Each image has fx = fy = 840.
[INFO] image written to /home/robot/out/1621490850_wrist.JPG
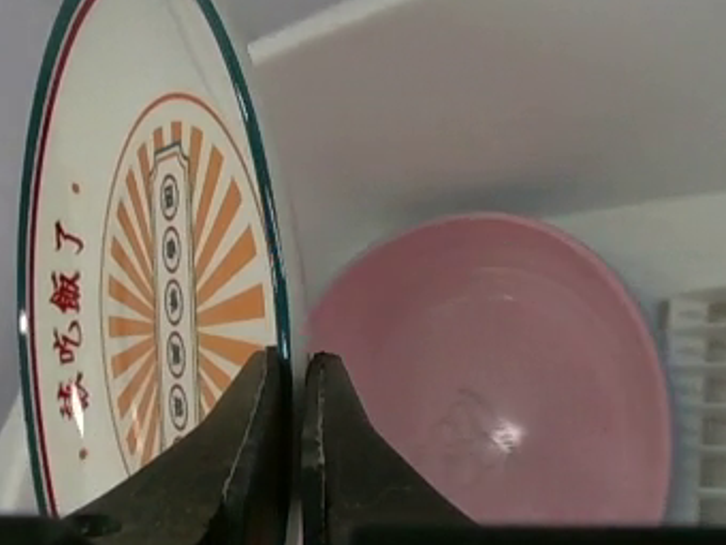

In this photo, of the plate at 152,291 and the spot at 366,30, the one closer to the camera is the plate at 152,291.
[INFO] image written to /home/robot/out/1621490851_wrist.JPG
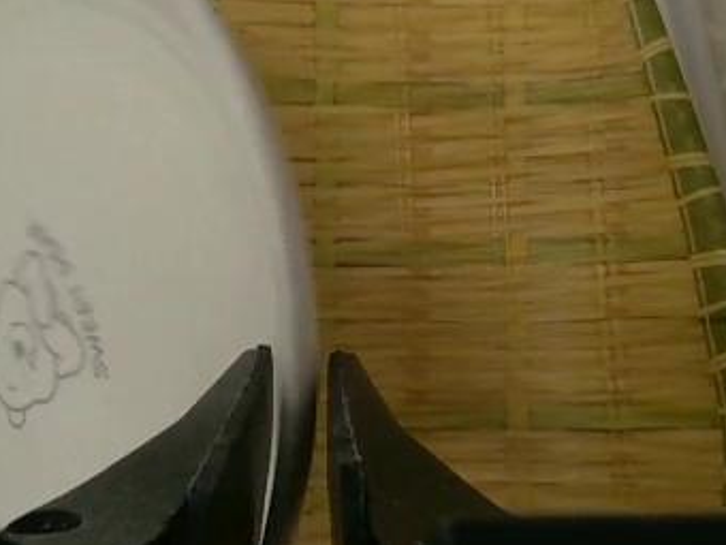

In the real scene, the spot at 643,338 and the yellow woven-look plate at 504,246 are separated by 4.4 centimeters, point to point.
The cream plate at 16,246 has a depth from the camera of 18.6 centimeters.
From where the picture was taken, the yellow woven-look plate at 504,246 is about 23.3 centimeters away.
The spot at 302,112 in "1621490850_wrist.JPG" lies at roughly 34.6 centimeters from the camera.
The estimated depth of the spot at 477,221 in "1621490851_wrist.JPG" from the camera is 23.4 centimeters.
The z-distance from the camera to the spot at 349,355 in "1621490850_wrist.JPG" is 39.5 centimeters.
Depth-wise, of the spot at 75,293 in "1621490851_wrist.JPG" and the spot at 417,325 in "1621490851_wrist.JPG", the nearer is the spot at 75,293 in "1621490851_wrist.JPG".
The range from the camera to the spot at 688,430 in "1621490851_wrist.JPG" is 21.3 centimeters.
